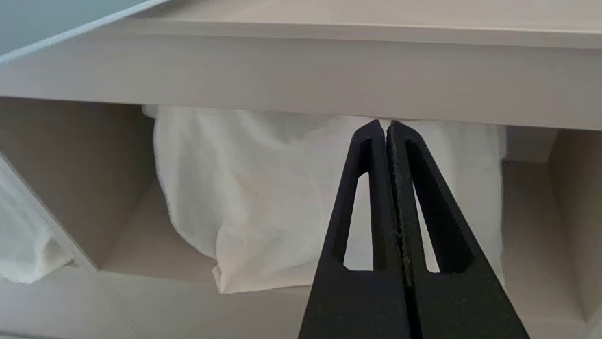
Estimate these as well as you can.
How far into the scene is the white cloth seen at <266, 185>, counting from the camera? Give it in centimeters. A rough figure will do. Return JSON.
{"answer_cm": 70}
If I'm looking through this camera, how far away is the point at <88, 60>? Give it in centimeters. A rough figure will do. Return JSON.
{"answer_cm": 46}
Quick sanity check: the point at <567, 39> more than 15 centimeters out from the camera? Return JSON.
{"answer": true}
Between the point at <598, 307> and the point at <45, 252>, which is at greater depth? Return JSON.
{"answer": "point at <45, 252>"}
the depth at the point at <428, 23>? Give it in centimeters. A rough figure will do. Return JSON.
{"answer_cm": 35}
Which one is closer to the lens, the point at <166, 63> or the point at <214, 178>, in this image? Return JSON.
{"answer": "point at <166, 63>"}
